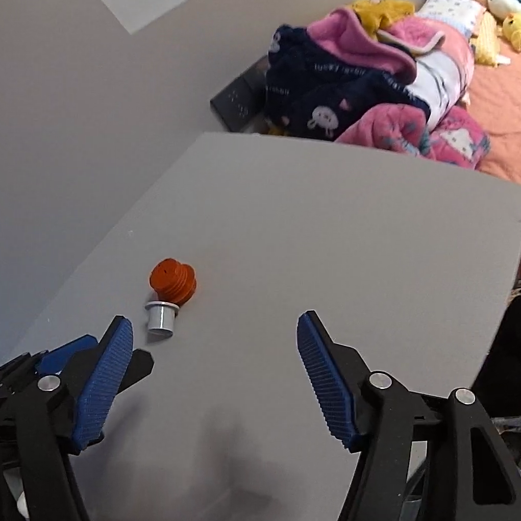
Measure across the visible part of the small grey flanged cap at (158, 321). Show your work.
Physical size ≈ 3.4 cm
Endpoints: (155, 336), (163, 301)
Size in the image = sqrt((163 - 155)^2 + (336 - 301)^2) = 36 px
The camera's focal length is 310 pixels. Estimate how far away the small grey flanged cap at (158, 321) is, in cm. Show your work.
Distance from the camera = focal length * physical size / size in the image = 310 * 3.4 / 36 = 29.3 cm
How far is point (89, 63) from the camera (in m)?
0.389
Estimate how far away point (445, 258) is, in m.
0.181
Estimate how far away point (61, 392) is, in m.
0.069
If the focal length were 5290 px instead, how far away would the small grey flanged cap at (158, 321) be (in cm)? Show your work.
Distance from the camera = focal length * physical size / size in the image = 5290 * 3.4 / 36 = 499.6 cm
